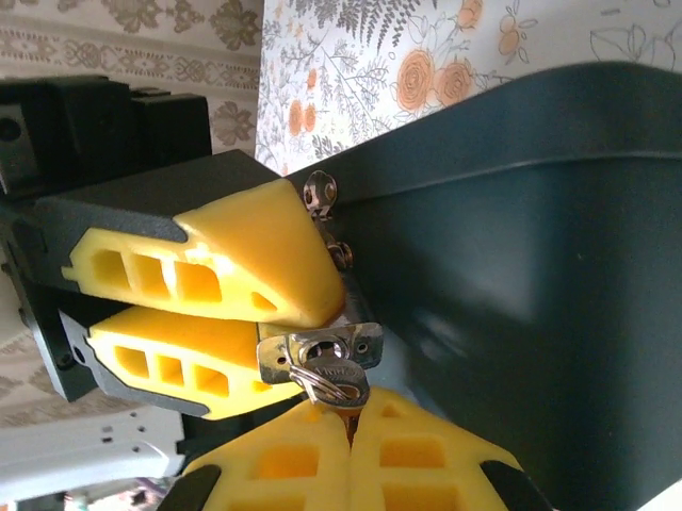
the silver padlock at (318, 351) z distance from camera:
9.1 cm
d_depth(the surface at (339, 29), the surface at (117, 148)):
24.9 cm
the key at (341, 392)-the surface at (299, 150) closer to camera:
the key at (341, 392)
measured depth of the surface at (188, 344):
10.6 cm
camera-to-surface at (134, 29) distance:
55.4 cm
